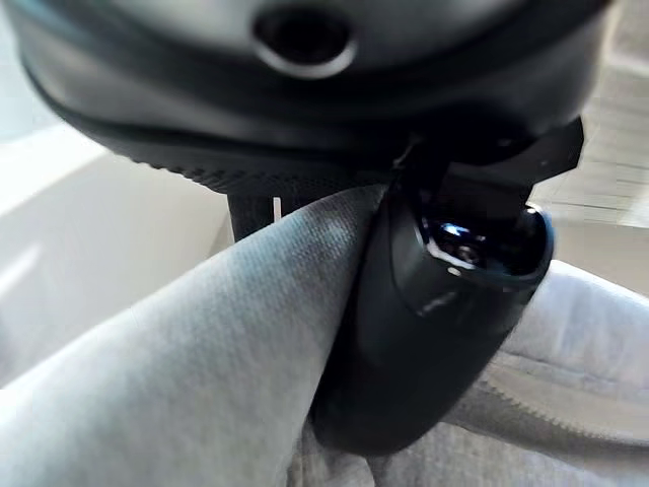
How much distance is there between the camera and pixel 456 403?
79mm

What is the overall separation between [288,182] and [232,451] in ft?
0.20

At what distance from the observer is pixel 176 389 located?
0.06 metres

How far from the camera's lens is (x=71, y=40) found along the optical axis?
1.77 inches

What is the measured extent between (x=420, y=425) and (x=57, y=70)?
10.5 cm

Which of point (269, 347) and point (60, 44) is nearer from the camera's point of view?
point (60, 44)

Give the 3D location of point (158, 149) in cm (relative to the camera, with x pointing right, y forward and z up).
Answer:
(-3.8, 6.5, 2.2)

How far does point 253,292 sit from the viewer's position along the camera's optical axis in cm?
7.3

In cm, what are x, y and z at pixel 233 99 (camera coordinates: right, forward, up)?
(-1.9, 5.5, 2.8)

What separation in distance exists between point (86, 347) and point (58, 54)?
0.06 m

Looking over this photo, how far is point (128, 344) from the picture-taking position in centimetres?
6.5

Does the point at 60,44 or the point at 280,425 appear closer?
the point at 60,44

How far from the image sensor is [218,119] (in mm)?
59

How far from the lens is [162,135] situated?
0.205ft

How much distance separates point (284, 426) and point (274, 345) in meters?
0.02

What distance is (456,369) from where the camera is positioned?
7.2 centimetres

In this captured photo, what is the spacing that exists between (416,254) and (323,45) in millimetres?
39

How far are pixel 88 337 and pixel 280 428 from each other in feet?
0.16

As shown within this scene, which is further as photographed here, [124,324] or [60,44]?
[124,324]

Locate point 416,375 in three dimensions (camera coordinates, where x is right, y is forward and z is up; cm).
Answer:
(1.8, 7.3, -2.9)

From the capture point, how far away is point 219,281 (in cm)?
7.4
